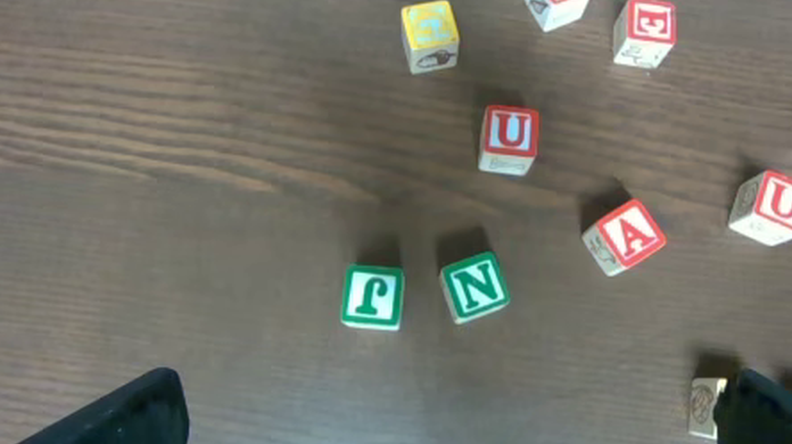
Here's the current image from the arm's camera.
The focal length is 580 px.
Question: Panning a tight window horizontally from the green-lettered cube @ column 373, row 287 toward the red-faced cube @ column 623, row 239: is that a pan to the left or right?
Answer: Right.

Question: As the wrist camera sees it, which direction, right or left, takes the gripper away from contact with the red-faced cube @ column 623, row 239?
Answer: Left.

